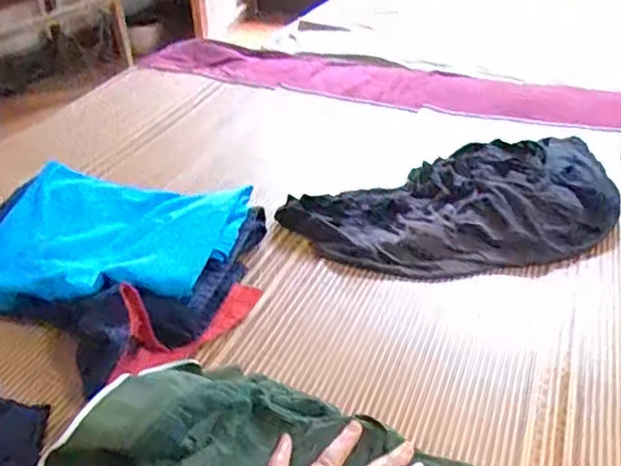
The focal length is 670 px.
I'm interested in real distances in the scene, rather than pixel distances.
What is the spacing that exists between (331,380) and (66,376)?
0.810 ft

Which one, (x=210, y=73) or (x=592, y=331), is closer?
(x=592, y=331)

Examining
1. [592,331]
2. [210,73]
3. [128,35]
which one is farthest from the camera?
[128,35]

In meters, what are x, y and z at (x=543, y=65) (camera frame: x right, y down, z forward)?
(0.535, -0.385, 1.514)

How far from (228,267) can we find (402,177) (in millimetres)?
392

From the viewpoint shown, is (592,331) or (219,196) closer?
(592,331)

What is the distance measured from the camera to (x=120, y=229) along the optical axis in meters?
0.780

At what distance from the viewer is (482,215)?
81.2 cm

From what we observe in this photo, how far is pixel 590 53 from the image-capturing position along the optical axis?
155.1 centimetres

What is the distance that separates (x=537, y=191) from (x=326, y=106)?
45.2cm

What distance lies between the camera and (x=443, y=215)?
32.43 inches

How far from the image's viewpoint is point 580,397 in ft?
1.930

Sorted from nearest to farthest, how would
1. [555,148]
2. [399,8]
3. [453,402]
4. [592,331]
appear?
[453,402] → [592,331] → [555,148] → [399,8]

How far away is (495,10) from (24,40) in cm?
129.3

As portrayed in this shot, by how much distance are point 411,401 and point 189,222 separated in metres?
0.315

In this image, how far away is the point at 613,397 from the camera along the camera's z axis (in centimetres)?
58.6

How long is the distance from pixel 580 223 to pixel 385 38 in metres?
0.940

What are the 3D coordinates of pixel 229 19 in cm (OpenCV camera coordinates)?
(-30.0, -79.1, 250.6)

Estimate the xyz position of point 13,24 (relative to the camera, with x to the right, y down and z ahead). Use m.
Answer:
(-0.802, -0.564, 1.866)

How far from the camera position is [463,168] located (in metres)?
0.924

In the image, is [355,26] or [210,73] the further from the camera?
[355,26]

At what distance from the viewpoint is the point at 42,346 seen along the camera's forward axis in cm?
66.8

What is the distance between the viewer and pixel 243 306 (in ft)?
2.276
